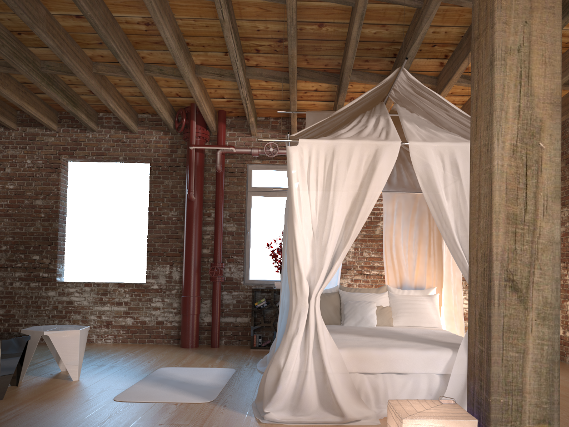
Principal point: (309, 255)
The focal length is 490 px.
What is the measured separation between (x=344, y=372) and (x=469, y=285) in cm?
167

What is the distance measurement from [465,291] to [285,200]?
3000 millimetres

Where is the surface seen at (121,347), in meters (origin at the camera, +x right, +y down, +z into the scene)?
(-2.58, 1.27, 6.76)

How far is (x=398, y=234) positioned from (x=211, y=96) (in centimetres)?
310

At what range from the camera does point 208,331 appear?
23.4ft

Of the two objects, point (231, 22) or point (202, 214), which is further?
point (202, 214)

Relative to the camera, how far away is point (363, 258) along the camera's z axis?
723 cm

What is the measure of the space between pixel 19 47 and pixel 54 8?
90cm

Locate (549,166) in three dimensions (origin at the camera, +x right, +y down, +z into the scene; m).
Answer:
(1.00, -0.37, 2.03)

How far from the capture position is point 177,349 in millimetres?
6710

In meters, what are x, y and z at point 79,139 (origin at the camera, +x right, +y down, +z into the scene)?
(-3.37, -1.70, 7.20)

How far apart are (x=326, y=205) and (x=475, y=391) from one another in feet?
6.38

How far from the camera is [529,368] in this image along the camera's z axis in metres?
2.00

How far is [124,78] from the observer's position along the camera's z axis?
6037mm

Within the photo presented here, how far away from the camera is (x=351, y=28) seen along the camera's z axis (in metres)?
4.51

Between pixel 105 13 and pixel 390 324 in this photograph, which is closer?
pixel 105 13

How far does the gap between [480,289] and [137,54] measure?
4.83 metres

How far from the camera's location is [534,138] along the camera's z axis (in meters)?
2.04

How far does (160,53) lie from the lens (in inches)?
213

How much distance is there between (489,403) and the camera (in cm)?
200

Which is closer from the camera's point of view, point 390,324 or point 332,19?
point 332,19

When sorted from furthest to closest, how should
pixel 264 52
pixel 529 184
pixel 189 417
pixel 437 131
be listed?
pixel 264 52 → pixel 437 131 → pixel 189 417 → pixel 529 184

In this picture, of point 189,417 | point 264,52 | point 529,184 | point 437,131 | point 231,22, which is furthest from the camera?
point 264,52
